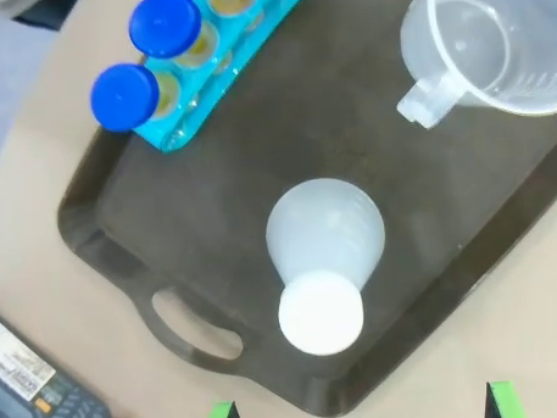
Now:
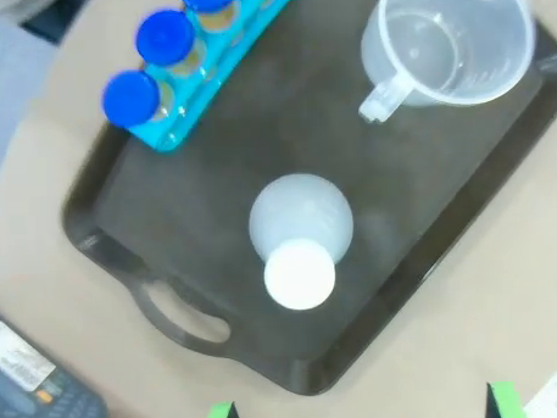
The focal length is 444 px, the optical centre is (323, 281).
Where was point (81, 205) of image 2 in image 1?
[80, 206]
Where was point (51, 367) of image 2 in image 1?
[51, 372]
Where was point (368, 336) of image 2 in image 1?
[395, 360]
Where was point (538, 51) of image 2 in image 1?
out of view
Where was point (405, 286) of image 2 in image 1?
[439, 308]
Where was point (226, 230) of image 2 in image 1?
[241, 238]
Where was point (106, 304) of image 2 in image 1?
[110, 310]
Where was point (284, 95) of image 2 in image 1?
[310, 87]
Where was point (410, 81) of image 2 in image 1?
[462, 81]
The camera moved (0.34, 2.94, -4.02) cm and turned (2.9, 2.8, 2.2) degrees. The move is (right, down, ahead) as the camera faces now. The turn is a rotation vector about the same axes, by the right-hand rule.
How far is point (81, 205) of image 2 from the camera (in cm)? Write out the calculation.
In image 1: (80, 206)
Lens distortion: too large to triangulate
Depth ≈ 34.1 cm
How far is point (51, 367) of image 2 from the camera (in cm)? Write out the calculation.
In image 1: (51, 372)
Lens distortion: too large to triangulate
Depth ≈ 39.5 cm
